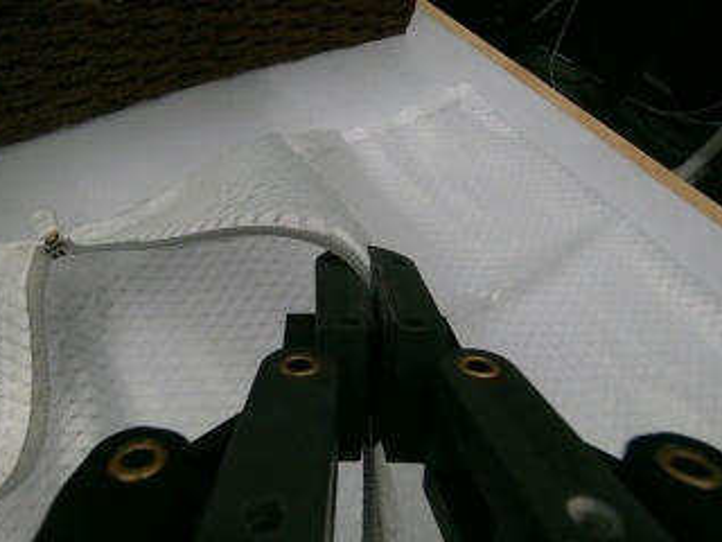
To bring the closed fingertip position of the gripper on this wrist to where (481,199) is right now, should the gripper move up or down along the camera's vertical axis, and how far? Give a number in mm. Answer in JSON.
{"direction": "up", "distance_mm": 48}

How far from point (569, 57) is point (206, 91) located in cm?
175.8

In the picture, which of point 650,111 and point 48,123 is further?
point 650,111

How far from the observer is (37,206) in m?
0.228

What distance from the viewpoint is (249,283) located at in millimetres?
225

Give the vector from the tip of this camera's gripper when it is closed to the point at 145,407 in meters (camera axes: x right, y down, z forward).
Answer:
(-0.083, 0.047, 0.073)

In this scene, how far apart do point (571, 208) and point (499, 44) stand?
158.8 cm

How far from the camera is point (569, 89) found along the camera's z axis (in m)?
1.671

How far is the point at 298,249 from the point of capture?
0.241m

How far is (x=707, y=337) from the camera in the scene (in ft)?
0.886

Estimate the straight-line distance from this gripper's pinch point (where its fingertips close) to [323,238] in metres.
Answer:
0.018

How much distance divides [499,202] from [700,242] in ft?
0.417

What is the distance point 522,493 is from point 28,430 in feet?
0.582

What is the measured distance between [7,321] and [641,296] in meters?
0.299

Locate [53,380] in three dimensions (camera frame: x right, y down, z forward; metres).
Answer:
(-0.122, 0.044, 0.183)

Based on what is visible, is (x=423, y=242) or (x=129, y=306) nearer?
(x=129, y=306)

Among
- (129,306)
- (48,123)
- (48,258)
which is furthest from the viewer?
(48,123)

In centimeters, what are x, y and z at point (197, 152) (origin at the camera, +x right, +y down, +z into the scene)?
(-9.3, -6.7, 27.1)

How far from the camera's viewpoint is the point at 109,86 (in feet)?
0.846

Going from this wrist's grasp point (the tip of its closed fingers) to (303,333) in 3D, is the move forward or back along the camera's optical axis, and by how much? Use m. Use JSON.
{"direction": "back", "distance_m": 0.021}

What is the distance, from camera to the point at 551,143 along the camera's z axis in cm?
34.4

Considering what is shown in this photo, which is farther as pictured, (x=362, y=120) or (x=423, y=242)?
(x=362, y=120)

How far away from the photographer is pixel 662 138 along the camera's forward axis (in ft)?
5.236

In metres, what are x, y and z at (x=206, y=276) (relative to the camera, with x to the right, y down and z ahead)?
(-0.072, 0.003, 0.223)

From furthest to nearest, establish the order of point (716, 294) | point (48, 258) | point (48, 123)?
point (716, 294), point (48, 123), point (48, 258)

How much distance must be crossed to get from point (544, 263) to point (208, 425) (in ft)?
0.635

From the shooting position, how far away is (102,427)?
17.8cm
